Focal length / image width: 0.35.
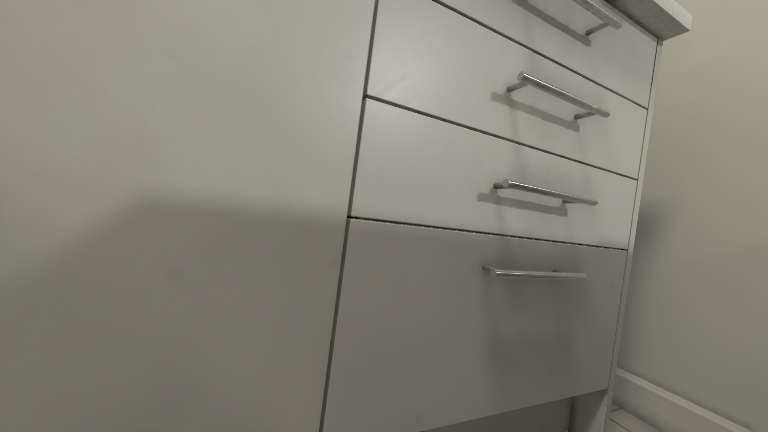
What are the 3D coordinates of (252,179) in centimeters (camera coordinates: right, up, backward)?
(-13.6, 3.8, -29.6)

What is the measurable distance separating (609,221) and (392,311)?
1.570 ft

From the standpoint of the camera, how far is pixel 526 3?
434 mm

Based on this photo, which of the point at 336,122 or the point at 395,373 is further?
the point at 395,373

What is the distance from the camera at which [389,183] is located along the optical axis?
360mm

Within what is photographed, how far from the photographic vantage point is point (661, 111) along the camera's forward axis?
0.80 m

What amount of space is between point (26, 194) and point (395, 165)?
332mm

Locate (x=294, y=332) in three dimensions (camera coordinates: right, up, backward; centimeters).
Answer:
(-10.1, -13.2, -32.4)

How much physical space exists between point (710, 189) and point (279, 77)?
988mm

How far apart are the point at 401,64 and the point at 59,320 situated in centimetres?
42.1

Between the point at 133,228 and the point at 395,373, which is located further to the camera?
the point at 395,373

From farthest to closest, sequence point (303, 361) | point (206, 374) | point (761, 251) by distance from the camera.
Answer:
point (761, 251) → point (303, 361) → point (206, 374)

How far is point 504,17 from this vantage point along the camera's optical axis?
0.42 m

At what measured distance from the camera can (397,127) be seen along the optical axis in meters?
0.36

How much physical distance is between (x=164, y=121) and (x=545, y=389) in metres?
0.68

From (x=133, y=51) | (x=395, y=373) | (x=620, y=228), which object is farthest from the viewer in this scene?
(x=620, y=228)

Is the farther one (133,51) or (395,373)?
(395,373)

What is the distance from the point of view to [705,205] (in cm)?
70.0

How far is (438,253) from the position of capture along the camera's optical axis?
1.304ft

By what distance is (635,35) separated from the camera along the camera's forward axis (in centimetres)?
55.2

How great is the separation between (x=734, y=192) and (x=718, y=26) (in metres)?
0.42

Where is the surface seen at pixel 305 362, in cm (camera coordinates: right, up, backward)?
(-9.1, -16.9, -33.1)

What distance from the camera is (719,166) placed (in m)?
0.69
